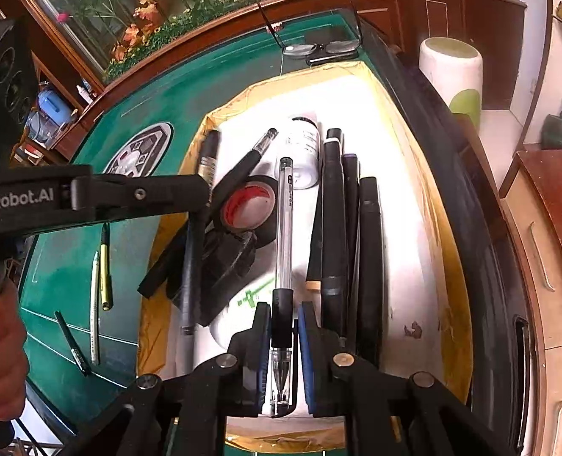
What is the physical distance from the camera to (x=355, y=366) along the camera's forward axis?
7.2 centimetres

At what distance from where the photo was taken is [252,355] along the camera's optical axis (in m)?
0.083

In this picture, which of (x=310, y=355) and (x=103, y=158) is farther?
(x=103, y=158)

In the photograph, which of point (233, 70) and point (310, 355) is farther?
point (233, 70)

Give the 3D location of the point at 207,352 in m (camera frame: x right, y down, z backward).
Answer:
(-0.054, 0.089, -0.167)

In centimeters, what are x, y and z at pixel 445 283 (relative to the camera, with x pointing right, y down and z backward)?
(7.6, 2.5, -10.2)

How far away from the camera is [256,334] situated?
3.77 inches

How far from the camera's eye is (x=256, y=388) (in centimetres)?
7.0

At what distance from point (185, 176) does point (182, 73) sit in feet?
1.906

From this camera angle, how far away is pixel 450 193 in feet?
0.533

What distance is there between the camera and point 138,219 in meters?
0.283

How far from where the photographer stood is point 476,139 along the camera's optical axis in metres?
0.481

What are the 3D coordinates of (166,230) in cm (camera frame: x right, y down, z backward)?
(-9.4, 0.2, -19.8)

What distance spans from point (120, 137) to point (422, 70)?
3.678 feet

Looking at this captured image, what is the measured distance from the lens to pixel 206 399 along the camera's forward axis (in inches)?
2.33

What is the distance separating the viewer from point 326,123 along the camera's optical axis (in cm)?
22.8

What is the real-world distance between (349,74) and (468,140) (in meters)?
0.134

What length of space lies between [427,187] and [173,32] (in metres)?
1.498

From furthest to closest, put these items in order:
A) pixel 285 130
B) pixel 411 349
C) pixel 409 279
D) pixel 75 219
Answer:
pixel 285 130 > pixel 409 279 > pixel 411 349 > pixel 75 219

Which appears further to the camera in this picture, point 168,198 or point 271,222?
point 271,222

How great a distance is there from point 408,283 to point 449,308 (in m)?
0.048

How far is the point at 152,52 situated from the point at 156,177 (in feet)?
4.987

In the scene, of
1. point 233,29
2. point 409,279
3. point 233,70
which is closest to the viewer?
point 409,279
